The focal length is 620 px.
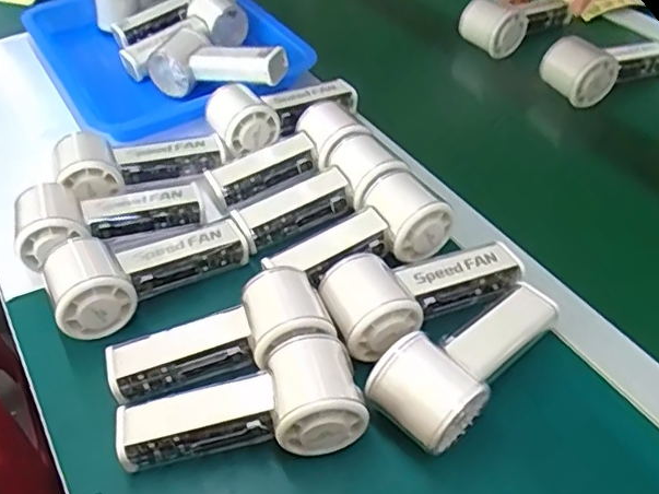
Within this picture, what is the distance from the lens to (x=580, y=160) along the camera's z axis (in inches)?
27.15

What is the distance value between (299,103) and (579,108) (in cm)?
29.5

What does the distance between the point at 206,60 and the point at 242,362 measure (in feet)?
1.13

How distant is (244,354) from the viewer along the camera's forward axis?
0.42 meters

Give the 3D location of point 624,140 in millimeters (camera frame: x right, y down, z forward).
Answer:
(315, -114, 685)

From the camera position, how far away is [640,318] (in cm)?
73.9

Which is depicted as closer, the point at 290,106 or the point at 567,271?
the point at 290,106

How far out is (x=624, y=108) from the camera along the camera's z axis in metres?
0.67

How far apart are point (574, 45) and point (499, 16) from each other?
9.4 centimetres

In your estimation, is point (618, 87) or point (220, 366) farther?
point (618, 87)

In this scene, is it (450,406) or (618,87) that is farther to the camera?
(618,87)

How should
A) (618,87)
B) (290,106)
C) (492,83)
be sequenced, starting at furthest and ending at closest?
(492,83), (618,87), (290,106)

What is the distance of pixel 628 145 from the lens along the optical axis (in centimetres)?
68.7

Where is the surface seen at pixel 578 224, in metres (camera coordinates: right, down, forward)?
(0.280, -0.025, 0.714)

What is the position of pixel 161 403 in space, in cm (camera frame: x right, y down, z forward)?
(-11.0, 10.3, 39.5)

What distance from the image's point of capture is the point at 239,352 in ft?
1.39

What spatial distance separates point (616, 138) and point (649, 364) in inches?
12.20

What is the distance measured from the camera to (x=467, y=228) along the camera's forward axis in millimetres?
495

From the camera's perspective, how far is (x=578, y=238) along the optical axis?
71.9 cm

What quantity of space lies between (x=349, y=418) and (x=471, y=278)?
0.15m

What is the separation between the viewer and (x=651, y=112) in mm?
679

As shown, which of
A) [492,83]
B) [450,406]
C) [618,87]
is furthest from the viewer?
[492,83]

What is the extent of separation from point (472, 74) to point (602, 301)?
0.31m
